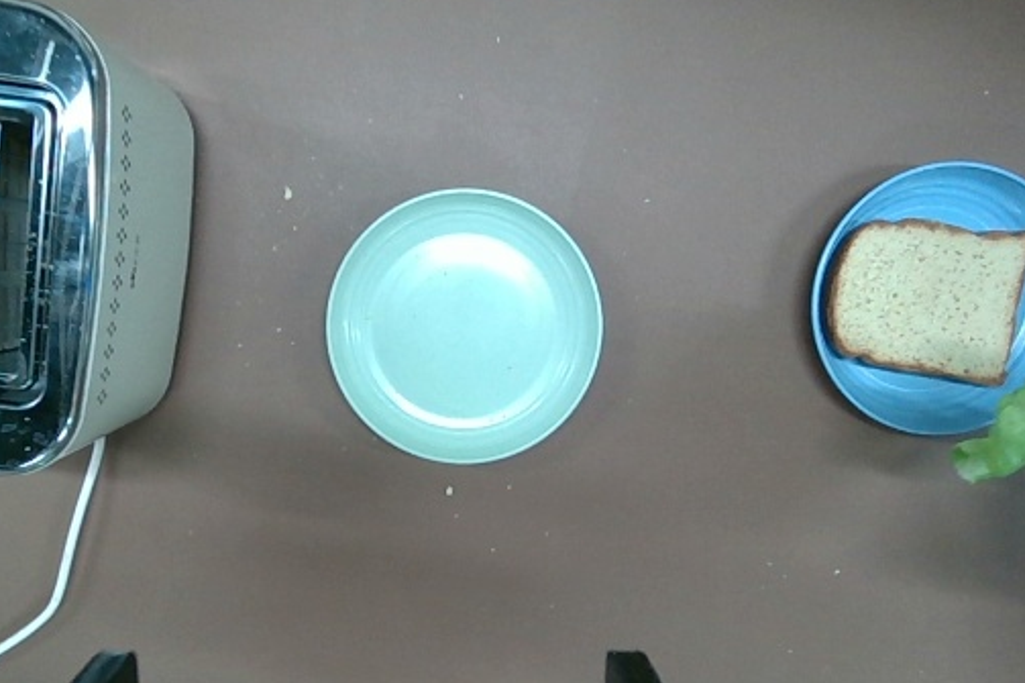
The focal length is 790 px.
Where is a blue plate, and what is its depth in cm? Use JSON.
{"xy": [973, 196], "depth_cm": 57.5}
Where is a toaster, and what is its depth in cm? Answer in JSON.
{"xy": [62, 147], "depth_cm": 39.8}
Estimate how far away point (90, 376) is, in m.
0.426
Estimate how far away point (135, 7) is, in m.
0.562
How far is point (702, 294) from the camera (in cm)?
59.0
